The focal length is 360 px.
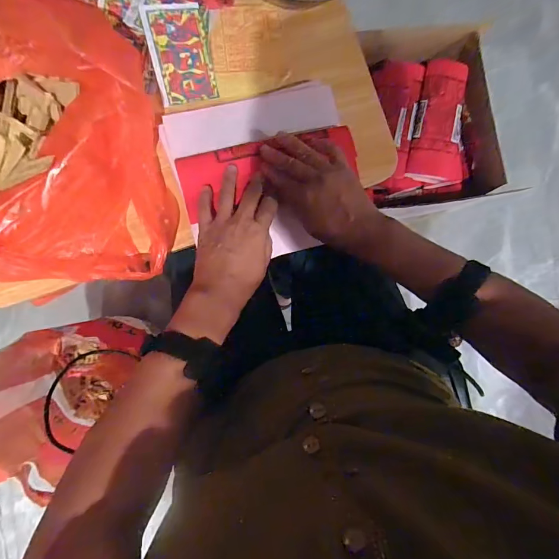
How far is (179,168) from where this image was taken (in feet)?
1.373

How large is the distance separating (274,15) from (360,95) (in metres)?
0.151

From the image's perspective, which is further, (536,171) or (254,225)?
(536,171)

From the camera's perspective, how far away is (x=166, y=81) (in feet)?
1.448

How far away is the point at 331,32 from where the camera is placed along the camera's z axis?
0.486m

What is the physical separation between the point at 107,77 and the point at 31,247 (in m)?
0.197

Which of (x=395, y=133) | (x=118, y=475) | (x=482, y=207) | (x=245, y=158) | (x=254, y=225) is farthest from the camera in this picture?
(x=482, y=207)

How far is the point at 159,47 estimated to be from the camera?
431 mm

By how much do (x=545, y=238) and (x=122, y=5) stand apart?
133.7cm

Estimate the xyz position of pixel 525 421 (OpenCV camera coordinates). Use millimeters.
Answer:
(238, 137, 347)

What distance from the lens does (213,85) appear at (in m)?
0.455

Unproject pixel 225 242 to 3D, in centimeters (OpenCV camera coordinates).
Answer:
(-5.7, -3.9, 37.9)

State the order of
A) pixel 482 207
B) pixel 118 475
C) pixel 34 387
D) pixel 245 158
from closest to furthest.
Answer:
pixel 118 475 < pixel 245 158 < pixel 34 387 < pixel 482 207

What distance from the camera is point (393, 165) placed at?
0.494 meters

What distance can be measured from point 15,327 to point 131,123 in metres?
0.828

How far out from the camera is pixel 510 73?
4.040 feet

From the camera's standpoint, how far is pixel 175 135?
435 mm

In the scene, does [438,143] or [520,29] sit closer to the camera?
[438,143]

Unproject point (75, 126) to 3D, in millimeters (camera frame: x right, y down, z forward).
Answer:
(-203, -153, 357)

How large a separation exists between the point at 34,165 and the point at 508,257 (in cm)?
124.5

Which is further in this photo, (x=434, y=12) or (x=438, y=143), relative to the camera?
(x=434, y=12)

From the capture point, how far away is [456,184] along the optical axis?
69.9 cm

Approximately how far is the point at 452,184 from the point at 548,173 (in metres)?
0.700
